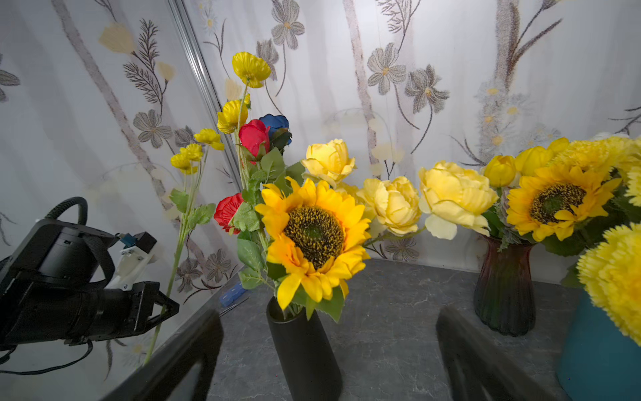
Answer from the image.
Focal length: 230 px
The lateral offset of the big green leaf at (250, 255) from the gripper fingertips is 0.133 m left.
The forward offset of the big green leaf at (250, 255) from the gripper's fingertips along the gripper's pointing direction is 0.247 m.
